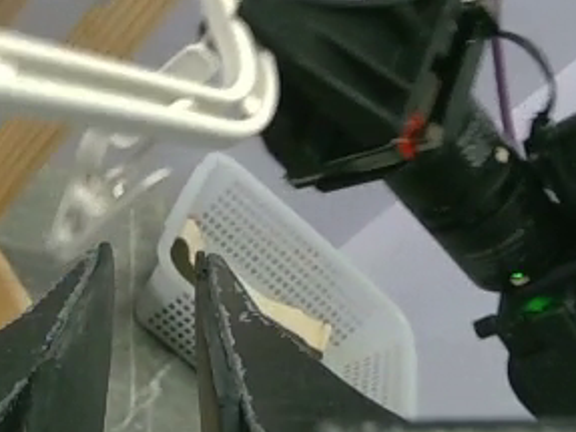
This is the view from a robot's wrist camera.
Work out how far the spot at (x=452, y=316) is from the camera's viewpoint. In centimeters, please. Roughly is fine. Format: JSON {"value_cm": 109}
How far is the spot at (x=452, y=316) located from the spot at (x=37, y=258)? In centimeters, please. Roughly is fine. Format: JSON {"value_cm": 57}
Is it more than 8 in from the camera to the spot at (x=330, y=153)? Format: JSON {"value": true}
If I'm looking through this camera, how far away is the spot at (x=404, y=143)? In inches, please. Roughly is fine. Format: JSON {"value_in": 12}
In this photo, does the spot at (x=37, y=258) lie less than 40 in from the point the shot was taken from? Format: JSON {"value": true}
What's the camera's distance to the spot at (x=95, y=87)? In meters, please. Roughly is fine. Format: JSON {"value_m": 0.22}
